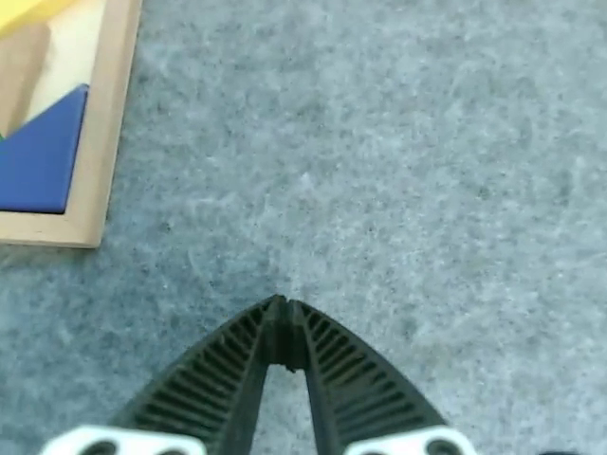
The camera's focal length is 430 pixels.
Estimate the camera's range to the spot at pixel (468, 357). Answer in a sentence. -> The spot at pixel (468, 357) sits 14.2 cm from the camera.
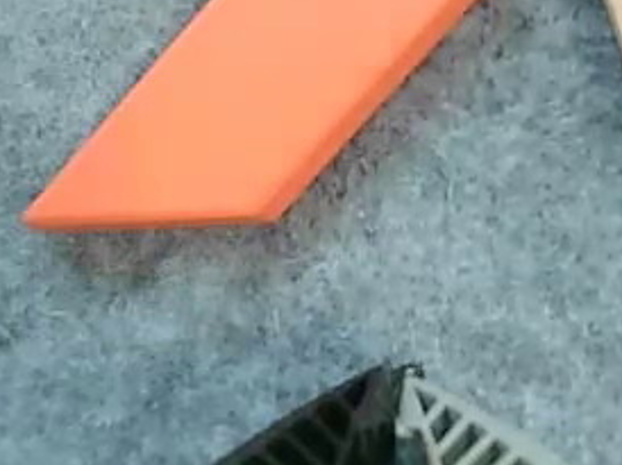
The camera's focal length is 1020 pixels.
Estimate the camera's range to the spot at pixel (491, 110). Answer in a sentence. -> The spot at pixel (491, 110) sits 13.4 cm from the camera.
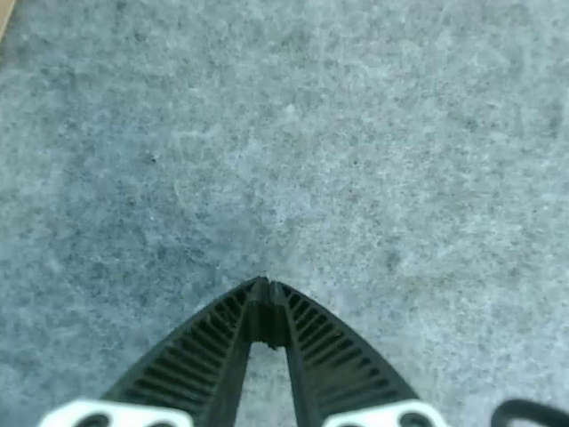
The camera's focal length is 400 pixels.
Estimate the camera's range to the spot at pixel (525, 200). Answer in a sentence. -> The spot at pixel (525, 200) sits 14.0 cm from the camera.
